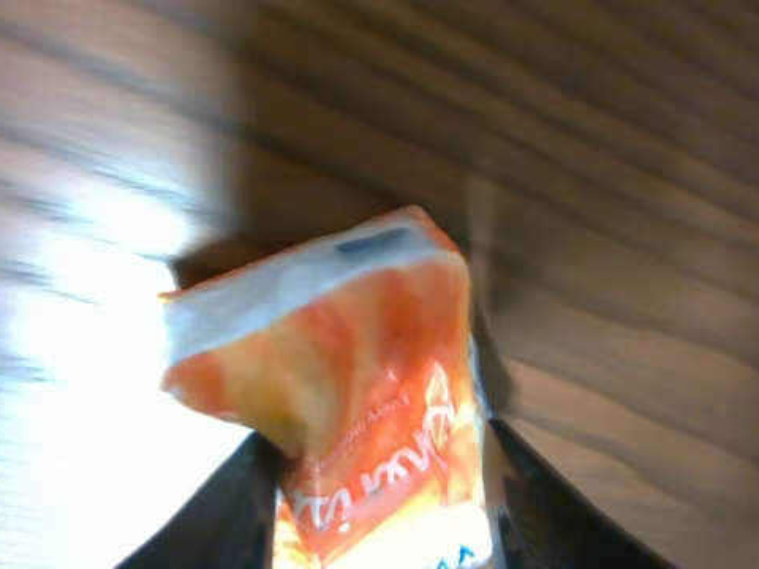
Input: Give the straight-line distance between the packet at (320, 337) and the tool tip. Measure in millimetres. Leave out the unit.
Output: 29
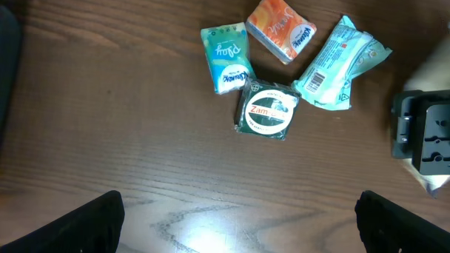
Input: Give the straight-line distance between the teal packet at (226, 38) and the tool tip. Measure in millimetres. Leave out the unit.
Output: 218
